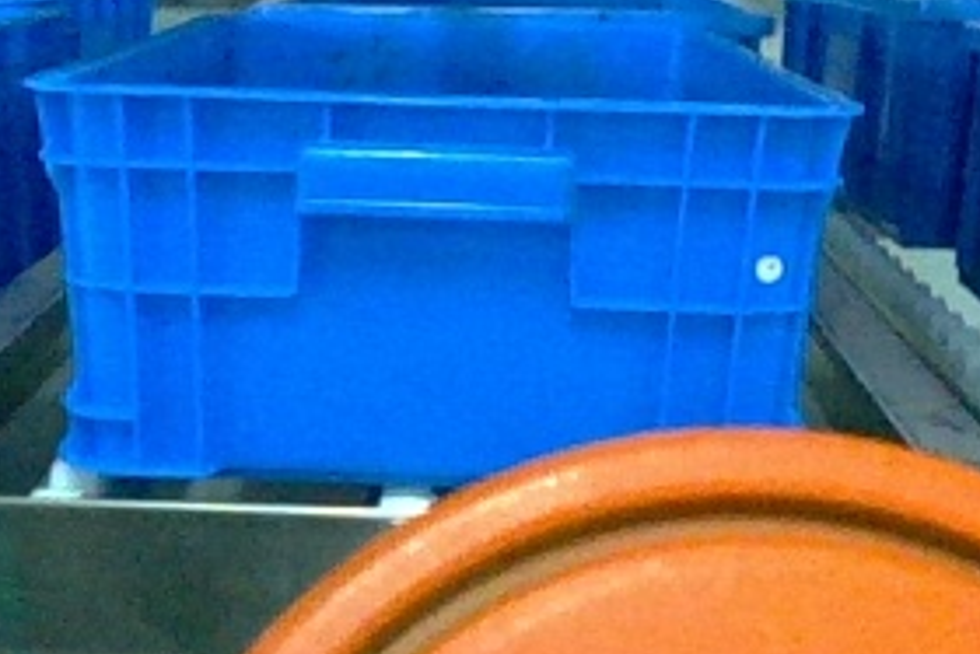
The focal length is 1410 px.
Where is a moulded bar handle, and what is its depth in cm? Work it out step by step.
Position in the image: (351, 180)
Endpoints: (298, 178), (571, 189)
Size in pixels = √((571 - 298)² + (189 - 178)²) = 273 px
Physical size ≈ 10.3 cm
Distance = focal length × physical size / size in pixels = 1410 × 10.3 / 273 = 53.2 cm
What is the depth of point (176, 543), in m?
0.547
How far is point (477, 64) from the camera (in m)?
0.933
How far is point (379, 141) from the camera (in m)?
0.536
